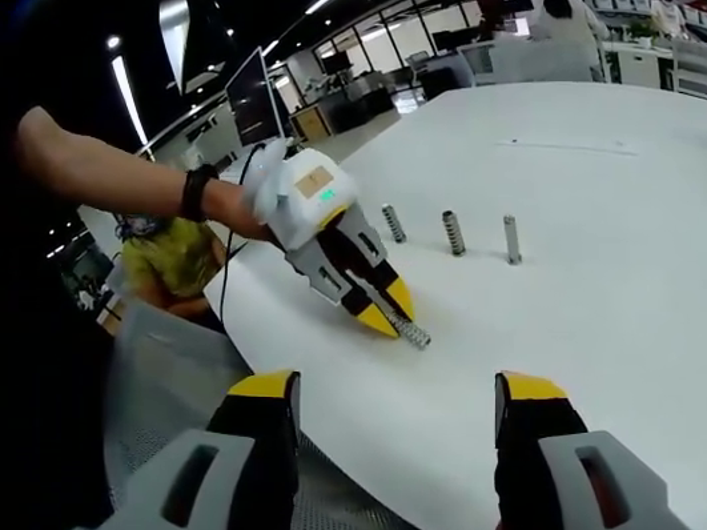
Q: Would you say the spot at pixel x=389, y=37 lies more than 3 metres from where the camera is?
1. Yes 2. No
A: 1
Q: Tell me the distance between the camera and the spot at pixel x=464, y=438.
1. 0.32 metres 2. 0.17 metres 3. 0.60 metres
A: 2
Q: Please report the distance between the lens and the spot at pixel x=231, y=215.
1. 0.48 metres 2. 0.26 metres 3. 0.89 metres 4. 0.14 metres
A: 2
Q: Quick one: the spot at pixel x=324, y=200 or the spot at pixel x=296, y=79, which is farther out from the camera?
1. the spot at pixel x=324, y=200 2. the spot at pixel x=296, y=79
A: 2
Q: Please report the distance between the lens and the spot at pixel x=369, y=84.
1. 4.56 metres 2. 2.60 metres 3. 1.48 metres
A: 1
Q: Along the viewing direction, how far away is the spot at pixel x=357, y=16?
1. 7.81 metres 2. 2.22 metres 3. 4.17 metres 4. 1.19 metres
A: 3
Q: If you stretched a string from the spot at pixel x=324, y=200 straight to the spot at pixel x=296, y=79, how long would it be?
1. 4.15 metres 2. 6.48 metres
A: 2
